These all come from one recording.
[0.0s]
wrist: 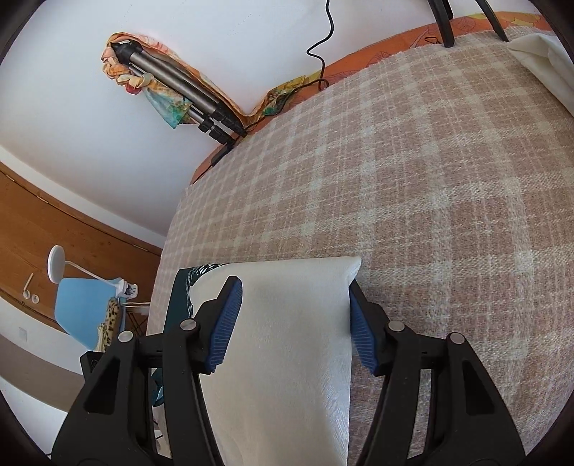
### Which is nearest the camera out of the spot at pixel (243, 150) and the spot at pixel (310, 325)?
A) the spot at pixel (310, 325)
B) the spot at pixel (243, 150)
A

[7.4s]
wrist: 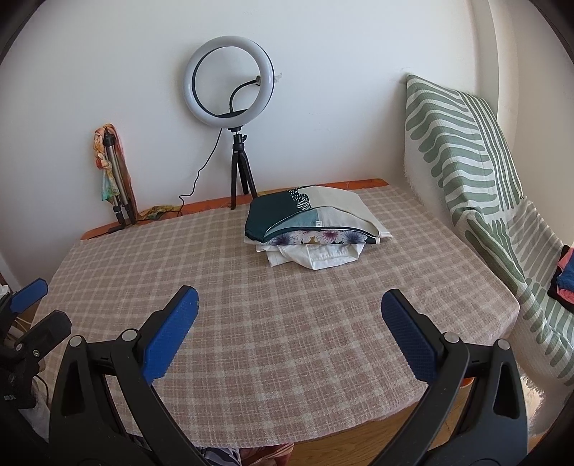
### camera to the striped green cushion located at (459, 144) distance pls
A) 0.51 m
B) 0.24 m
A

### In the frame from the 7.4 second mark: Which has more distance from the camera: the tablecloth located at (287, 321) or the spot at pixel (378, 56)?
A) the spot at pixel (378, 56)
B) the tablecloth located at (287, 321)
A

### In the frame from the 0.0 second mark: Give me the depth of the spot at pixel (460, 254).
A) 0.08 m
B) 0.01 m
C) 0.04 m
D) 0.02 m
A

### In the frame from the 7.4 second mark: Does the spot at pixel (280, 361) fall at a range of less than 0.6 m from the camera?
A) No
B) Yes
B

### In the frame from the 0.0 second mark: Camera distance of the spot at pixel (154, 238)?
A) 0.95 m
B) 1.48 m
B

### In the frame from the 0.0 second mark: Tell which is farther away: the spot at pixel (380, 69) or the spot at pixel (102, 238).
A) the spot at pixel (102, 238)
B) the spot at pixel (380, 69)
A

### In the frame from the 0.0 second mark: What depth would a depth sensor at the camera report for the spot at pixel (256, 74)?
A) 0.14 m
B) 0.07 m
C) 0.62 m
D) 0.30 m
D

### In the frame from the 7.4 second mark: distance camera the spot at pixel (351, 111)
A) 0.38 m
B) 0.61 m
B

